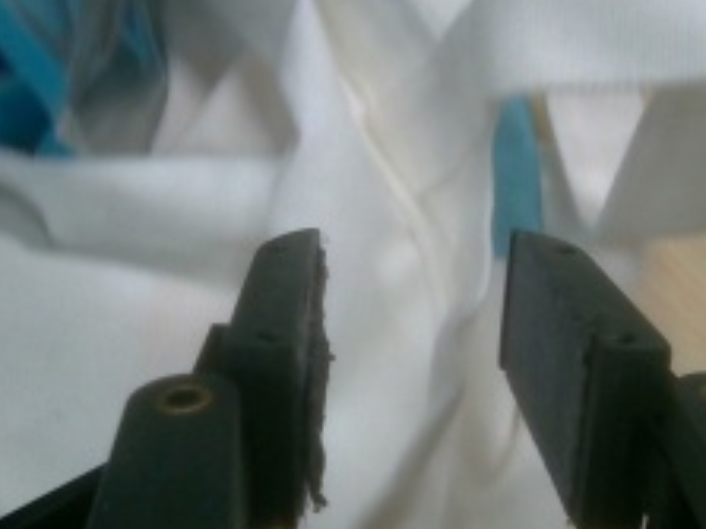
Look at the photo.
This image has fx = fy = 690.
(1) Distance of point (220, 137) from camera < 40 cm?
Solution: yes
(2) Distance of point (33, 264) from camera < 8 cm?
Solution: no
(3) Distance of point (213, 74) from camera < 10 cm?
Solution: no
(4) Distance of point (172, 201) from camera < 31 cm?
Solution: yes
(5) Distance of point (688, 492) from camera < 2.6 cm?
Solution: no
